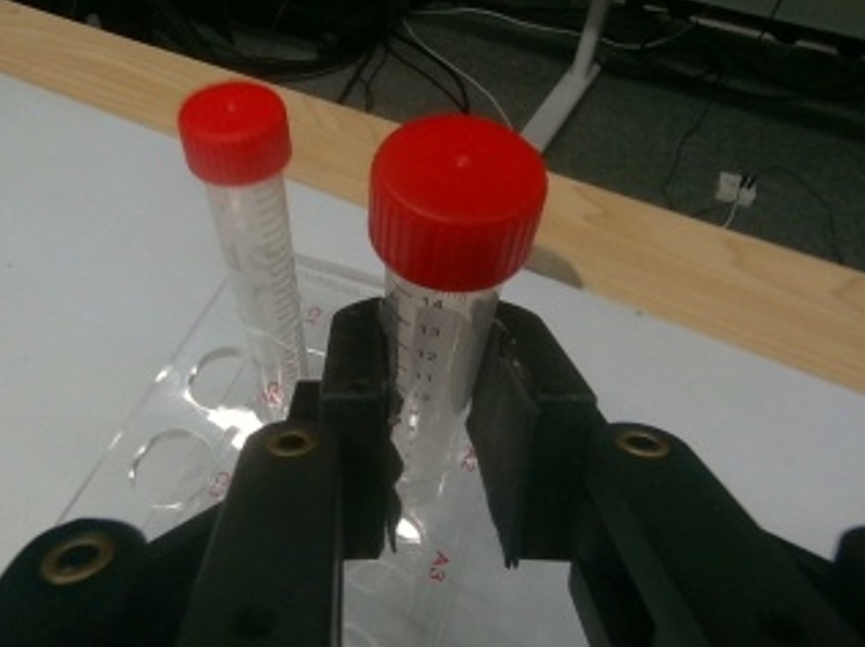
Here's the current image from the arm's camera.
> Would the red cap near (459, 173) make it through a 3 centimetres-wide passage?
Yep
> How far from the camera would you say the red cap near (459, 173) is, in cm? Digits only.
5
